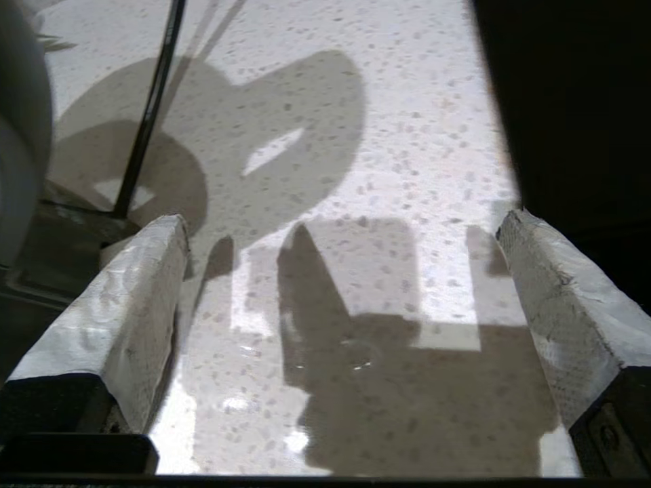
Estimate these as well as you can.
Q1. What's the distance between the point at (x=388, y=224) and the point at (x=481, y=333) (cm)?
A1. 5.2

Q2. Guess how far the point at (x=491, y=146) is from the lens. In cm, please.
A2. 17.0

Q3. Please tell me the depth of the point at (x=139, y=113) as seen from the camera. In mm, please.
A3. 240

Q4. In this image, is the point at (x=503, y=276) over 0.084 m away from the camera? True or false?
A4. true

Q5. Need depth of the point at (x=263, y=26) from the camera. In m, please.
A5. 0.233

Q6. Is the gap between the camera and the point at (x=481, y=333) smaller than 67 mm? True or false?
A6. false

